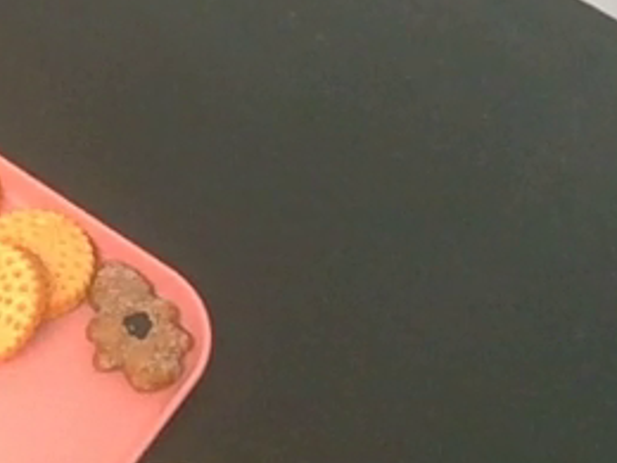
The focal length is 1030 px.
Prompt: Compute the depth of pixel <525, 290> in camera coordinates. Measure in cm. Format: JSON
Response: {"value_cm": 46.9}

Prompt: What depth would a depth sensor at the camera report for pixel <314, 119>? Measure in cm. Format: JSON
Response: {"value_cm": 49.3}

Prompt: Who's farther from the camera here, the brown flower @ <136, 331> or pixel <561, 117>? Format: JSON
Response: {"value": "pixel <561, 117>"}

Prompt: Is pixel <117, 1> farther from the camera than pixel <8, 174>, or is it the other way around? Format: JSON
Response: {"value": "pixel <117, 1>"}

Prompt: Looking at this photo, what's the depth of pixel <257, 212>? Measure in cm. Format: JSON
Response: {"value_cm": 45.2}

